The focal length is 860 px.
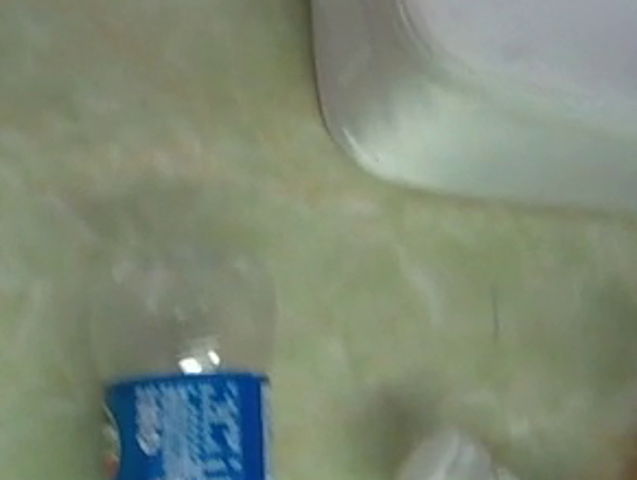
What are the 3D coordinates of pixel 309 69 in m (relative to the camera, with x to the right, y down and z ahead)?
(-0.004, -0.081, 0.412)

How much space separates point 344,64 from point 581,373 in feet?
0.608

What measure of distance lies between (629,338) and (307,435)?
0.184 metres

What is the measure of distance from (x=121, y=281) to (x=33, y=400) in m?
0.054

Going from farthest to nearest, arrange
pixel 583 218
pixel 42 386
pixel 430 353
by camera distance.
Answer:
pixel 583 218 → pixel 430 353 → pixel 42 386

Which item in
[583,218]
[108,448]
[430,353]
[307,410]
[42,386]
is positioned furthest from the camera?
[583,218]

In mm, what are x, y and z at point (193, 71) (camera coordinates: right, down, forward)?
(-55, -75, 388)

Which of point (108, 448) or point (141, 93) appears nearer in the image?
point (108, 448)

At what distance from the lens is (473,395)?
1.257 ft

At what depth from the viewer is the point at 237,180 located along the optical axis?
37.6 cm

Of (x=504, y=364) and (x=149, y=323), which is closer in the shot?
(x=149, y=323)

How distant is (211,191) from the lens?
0.370 meters

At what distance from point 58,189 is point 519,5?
19.9 centimetres

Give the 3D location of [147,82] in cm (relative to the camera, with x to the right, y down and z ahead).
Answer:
(-7.3, -6.8, 37.7)

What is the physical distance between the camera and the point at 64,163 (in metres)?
0.350

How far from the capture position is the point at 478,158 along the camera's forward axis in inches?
14.89

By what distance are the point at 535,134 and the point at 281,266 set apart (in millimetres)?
121

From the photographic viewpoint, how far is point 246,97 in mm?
393

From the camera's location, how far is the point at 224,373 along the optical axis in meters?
0.280

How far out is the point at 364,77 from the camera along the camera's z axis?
362mm

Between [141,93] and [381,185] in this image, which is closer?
[141,93]

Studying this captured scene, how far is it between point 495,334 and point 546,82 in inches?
4.84

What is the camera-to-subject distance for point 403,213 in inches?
15.86
